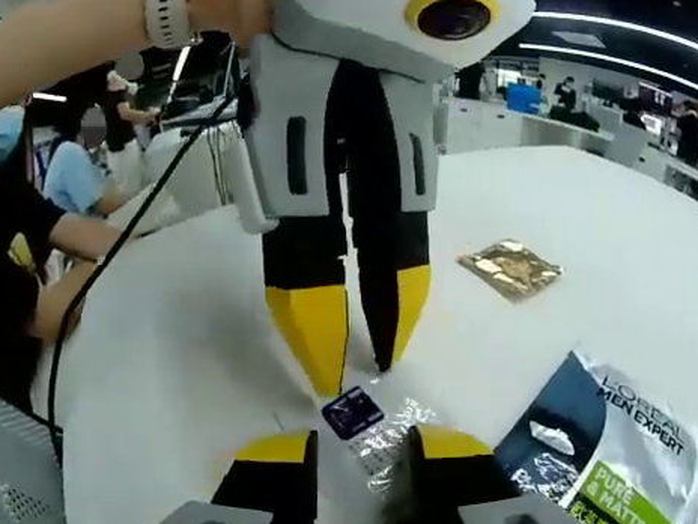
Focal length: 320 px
the gold sachet @ 509,270 distance from viewpoint: 21 cm
nearer of the point at 488,198 and the dark blue packet @ 354,410: The dark blue packet @ 354,410
the point at 286,139 camera depth: 9 cm
the point at 537,443 z-depth: 10 cm
depth order the point at 608,470 vs the point at 539,357 - farther: The point at 539,357
viewer distance to the point at 619,417: 10 cm
the point at 409,107 depth from viewpoint: 12 cm
